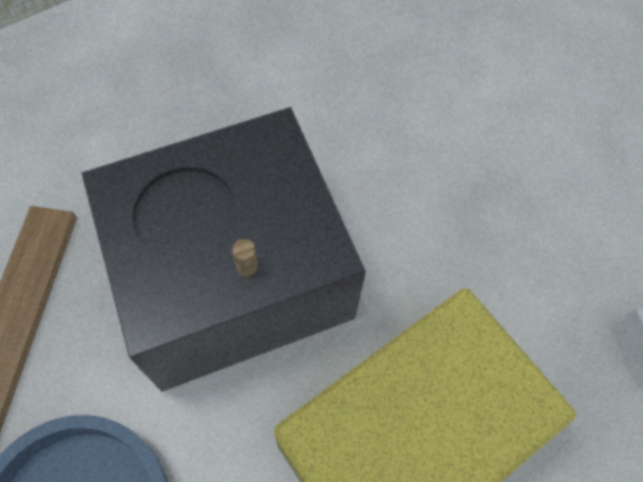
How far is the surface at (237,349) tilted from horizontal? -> 90°
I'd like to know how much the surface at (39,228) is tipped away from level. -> 0°
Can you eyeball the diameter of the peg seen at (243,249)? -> 0.8 cm
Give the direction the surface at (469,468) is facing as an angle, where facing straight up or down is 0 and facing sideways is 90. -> 0°
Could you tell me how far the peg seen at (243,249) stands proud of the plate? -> 1.5 cm
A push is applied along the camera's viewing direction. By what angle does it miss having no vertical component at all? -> 66°
